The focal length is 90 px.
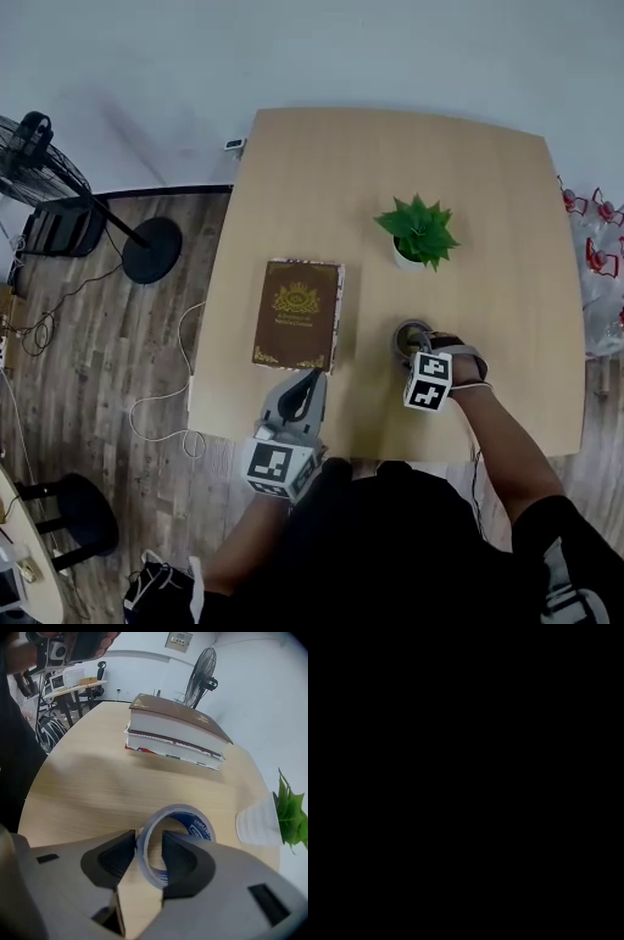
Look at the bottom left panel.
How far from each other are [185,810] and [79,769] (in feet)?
0.623

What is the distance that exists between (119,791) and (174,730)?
0.149 meters

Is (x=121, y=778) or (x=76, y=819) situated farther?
(x=121, y=778)

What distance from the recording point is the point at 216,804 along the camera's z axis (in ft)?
0.590

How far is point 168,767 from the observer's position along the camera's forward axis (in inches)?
7.48

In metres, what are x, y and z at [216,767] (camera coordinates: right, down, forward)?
(0.176, -0.051, 0.229)

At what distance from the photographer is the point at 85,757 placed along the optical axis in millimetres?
150

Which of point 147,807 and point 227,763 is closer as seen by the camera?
point 147,807

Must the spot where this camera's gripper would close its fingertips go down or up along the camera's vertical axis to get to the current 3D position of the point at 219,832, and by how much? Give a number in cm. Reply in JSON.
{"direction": "down", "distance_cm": 4.0}

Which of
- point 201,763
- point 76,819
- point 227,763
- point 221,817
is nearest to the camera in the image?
point 76,819

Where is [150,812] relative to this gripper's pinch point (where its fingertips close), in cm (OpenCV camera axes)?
(0.8, -1.2, 3.3)

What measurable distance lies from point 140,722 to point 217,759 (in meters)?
0.204

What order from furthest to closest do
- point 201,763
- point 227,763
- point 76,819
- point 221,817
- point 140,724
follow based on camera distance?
point 227,763 > point 201,763 > point 221,817 > point 140,724 > point 76,819

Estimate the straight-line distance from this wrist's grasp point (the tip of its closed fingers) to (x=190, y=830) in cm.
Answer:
7.7

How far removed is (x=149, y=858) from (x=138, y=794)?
99 mm

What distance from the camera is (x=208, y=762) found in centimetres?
21.5

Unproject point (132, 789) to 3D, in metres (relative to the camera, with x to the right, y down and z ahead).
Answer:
(-0.035, 0.006, 0.148)

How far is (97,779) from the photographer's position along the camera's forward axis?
13.9 cm

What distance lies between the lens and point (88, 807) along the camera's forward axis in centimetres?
11.5

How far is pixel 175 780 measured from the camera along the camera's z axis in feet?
0.589

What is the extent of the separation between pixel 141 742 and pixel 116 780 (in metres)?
0.093

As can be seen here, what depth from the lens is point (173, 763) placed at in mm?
201

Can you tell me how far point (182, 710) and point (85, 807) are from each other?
0.279m

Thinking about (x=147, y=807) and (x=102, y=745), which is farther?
(x=102, y=745)

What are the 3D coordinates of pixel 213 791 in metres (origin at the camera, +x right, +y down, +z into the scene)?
(0.141, 0.012, 0.196)

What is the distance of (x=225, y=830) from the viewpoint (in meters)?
0.157

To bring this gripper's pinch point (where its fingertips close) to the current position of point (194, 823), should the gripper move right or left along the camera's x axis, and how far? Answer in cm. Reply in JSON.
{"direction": "right", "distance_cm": 7.4}
